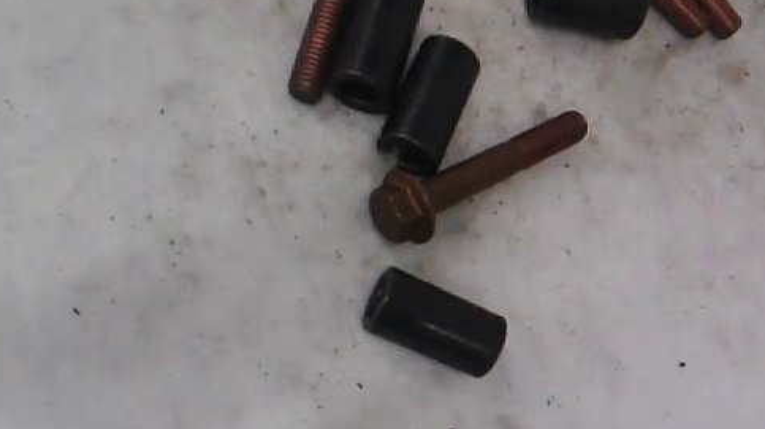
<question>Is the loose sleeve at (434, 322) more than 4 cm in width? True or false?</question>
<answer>False.</answer>
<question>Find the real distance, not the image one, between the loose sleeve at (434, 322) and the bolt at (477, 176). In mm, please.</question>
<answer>Approximately 45 mm.</answer>
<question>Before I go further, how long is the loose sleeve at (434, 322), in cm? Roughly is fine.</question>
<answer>Maybe 4 cm.</answer>
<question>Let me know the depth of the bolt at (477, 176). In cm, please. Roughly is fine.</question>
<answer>That's 21 cm.</answer>
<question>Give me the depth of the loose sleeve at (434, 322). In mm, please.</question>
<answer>Around 194 mm.</answer>
